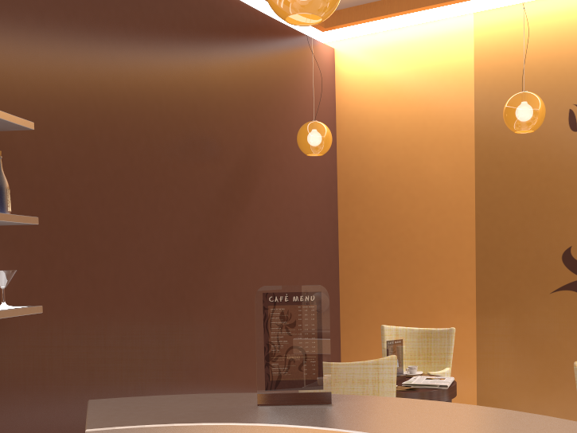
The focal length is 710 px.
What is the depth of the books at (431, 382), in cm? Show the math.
Edge pixels: (405, 381), (452, 382)
True size ≈ 34.9 cm
Size in pixels = √((452 - 405)² + (382 - 381)²) = 47 px
Distance = focal length · true size / size in pixels = 710 · 34.9 / 47 = 527.2 cm
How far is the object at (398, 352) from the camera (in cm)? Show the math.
Edge pixels: (396, 339), (397, 376)
True size ≈ 28.4 cm
Size in pixels = √((397 - 396)² + (376 - 339)²) = 37 px
Distance = focal length · true size / size in pixels = 710 · 28.4 / 37 = 545.0 cm
